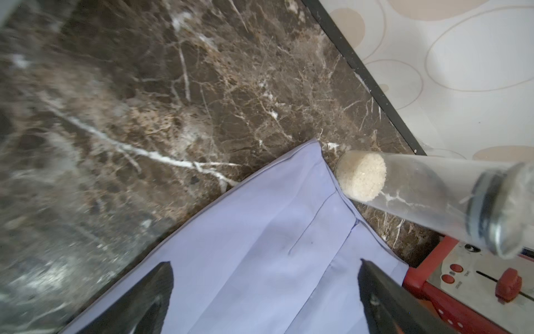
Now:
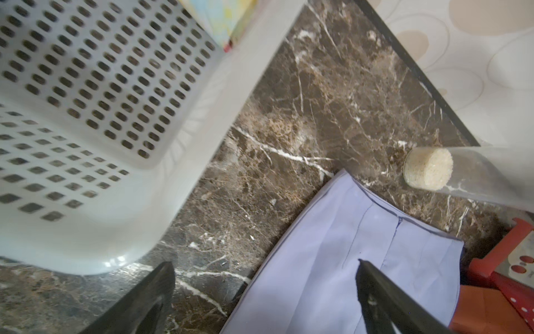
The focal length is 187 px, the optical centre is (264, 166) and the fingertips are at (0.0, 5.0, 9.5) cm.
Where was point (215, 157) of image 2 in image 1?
[30, 162]
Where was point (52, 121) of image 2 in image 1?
out of view
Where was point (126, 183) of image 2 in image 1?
out of view
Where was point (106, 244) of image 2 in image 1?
out of view
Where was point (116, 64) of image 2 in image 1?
out of view
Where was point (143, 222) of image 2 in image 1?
out of view
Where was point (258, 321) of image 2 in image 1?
out of view
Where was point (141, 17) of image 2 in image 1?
out of view
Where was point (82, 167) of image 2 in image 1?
out of view
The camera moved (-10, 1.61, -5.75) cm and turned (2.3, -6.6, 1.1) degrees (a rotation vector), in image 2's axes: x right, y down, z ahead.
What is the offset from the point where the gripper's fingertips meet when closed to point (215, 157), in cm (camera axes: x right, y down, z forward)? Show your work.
In image 1: (30, 162)
Lens distortion: small
With the camera's turn undone = (30, 162) rotated by (-2.3, 6.6, -1.1) degrees = (78, 173)
Disparity in x = 78 - 215 = -137 px
Pixels from centre = 78 - 264 = -186 px
Depth = (focal length × move right - pixels from centre × move ahead) / disparity = (187 × (-10) - (-186) × (-5.75)) / (-137) = (-1870 - 1069.5) / (-137) = -2939.5 / (-137) = 21.5 cm
Right of the camera = (x - centre x) × depth / focal length = (215 - 264) × 21.5 / 187 = -5.6 cm
Down from the camera = (y - centre y) × depth / focal length = (157 - 166) × 21.5 / 187 = -1.0 cm
Offset = (right, down, depth) - fingertips = (-5.6, -1.0, 21.5) - (0.0, 5.0, 9.5) = (-5.6, -6.0, 12.0) cm
Between the fingers? no
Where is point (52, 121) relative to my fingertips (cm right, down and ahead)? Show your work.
In image 1: out of view, so can't triangulate
Estimated depth ≈ 16.2 cm
Right of the camera ≈ -18.5 cm
Down from the camera ≈ -3.7 cm
Offset = (right, down, depth) - fingertips = (-18.5, -3.7, 16.2) - (0.0, 5.0, 9.5) = (-18.5, -8.7, 6.7) cm
Between the fingers? no
